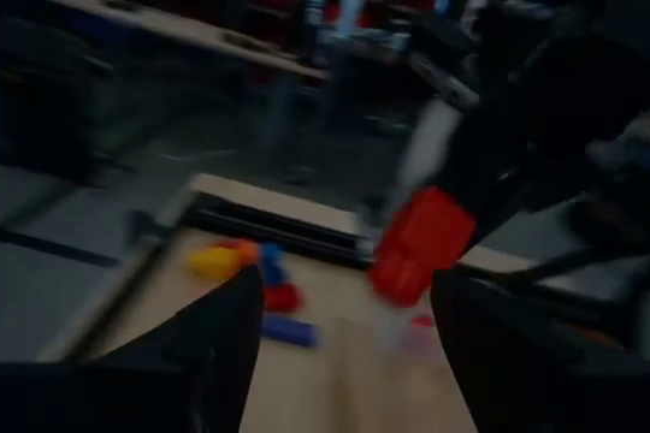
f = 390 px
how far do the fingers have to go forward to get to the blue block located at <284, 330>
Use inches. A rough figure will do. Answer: 12 in
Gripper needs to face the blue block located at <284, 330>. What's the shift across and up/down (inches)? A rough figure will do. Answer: 2 in to the left, 9 in down
